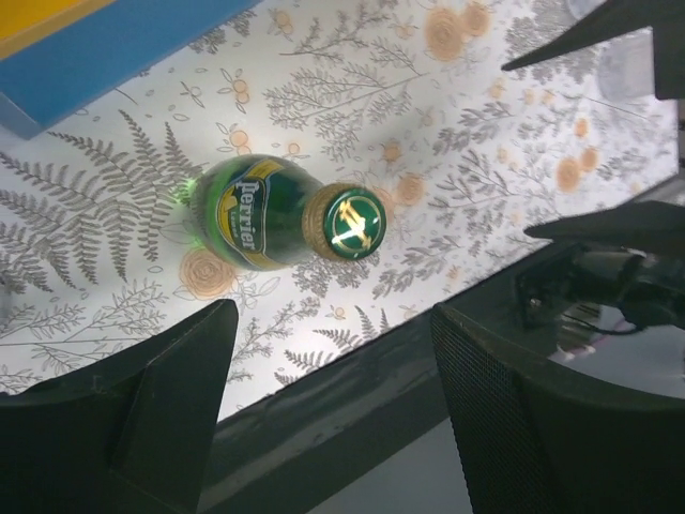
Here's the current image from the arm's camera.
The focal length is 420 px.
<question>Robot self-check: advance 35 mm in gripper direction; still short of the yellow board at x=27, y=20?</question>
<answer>Yes.</answer>
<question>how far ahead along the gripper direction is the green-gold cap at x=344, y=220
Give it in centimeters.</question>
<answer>~1.8 cm.</answer>
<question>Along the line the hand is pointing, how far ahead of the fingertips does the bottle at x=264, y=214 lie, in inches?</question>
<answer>~1.9 in.</answer>
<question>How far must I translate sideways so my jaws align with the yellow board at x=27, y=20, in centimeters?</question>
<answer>9.6 cm left.</answer>
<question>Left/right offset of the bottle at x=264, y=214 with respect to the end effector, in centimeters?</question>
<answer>2.9 cm left.</answer>
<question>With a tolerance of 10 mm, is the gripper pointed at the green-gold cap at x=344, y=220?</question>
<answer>No.</answer>
